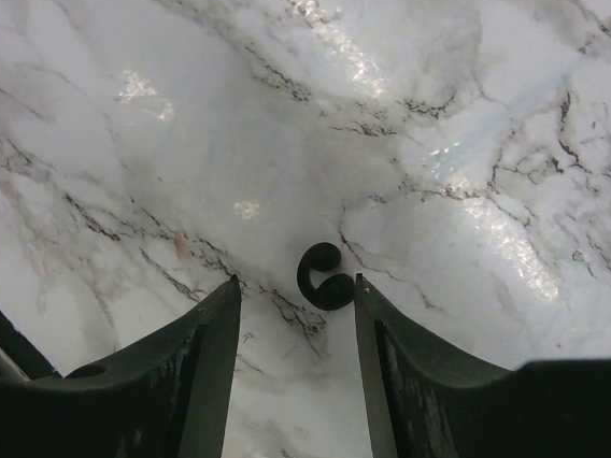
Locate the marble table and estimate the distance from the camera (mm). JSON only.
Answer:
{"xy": [418, 104], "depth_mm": 160}

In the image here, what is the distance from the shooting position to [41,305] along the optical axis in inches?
7.71

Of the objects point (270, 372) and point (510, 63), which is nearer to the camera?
point (510, 63)

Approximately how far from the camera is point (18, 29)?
17.3 cm

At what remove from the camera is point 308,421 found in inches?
7.48

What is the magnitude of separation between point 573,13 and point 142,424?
181 millimetres

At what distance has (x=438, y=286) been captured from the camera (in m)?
0.171

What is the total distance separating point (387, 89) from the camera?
0.525 feet

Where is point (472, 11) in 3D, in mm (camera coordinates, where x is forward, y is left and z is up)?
(152, -61, 79)

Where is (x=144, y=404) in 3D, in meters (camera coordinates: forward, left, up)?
(0.067, 0.026, -0.028)

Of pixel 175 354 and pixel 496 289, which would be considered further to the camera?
pixel 496 289

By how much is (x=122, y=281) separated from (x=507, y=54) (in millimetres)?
182

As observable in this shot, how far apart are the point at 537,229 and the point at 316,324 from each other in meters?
0.097

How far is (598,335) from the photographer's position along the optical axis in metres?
0.167

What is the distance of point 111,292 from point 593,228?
0.203m

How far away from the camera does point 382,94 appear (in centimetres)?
16.1

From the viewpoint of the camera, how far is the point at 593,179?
15.7 cm

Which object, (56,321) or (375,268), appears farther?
(56,321)
